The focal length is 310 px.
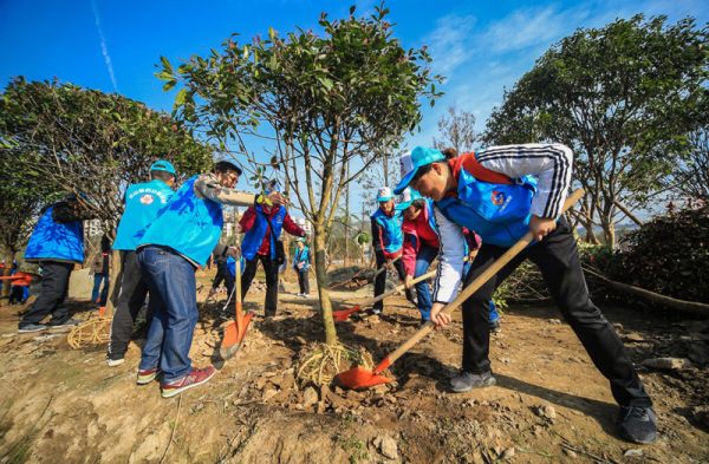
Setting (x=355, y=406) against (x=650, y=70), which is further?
(x=650, y=70)

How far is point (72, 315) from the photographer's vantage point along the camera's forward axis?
5730 mm

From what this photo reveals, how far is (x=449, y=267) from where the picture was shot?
2.46m

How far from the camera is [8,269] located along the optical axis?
305 inches

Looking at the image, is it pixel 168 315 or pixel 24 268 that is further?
pixel 24 268

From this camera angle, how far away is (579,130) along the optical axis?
9.32 metres

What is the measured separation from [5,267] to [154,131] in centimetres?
718

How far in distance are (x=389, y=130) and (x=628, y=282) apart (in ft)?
14.1

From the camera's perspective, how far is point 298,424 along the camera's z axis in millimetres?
2041

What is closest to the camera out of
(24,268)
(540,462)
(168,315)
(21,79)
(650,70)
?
(540,462)

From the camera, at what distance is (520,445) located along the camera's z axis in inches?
68.7

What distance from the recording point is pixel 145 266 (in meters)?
2.62

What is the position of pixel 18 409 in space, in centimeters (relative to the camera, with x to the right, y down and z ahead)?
(-302, 159, 279)

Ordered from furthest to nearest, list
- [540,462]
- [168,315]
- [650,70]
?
[650,70] > [168,315] > [540,462]

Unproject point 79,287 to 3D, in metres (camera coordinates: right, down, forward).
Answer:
(-9.20, 1.86, 10.41)

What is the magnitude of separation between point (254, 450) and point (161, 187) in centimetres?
262

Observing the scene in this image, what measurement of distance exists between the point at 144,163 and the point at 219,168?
2.15 m

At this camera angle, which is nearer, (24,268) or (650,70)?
(650,70)

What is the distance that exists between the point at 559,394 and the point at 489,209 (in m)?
1.42

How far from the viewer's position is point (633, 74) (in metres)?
7.84

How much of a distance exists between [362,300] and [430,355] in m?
4.10

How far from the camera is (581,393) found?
2.22 metres

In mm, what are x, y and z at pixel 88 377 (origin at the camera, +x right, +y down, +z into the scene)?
(-2614, 1426, 3049)
